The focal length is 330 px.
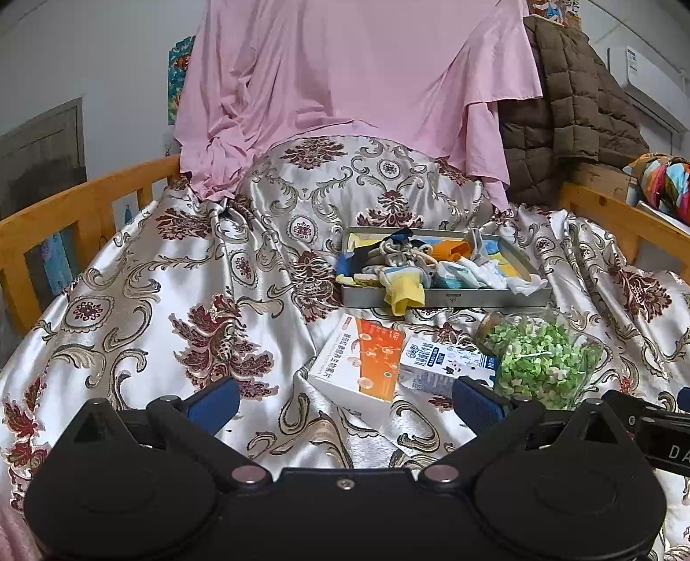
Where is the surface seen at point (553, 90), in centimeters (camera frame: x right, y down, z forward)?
(58.8, -55.3, 68.2)

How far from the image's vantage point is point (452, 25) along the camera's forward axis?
93.0 centimetres

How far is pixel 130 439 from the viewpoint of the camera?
6.4 cm

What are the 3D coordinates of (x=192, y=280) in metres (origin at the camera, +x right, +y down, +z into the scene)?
(-0.190, -0.002, 0.380)

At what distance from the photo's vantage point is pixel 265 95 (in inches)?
39.25

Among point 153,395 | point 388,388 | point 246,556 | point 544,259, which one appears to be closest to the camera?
point 246,556

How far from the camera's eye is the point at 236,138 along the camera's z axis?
3.140ft

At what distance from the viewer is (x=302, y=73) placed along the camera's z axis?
100.1 centimetres

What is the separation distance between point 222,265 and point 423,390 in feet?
0.919

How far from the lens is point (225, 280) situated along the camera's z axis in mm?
369

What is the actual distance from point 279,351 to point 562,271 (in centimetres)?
52.6

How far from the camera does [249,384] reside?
1.004 ft

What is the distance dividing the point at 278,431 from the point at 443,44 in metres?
1.309

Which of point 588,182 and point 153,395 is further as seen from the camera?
point 588,182

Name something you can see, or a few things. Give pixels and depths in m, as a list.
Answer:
- blue-and-white carton (444, 364): 0.347 m
- pink sheet (342, 84): 0.997 m
- grey metal tray (448, 298): 0.478 m
- orange-and-white box (364, 360): 0.309 m

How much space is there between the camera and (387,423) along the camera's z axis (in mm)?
278

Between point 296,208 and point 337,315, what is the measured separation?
1.038 ft
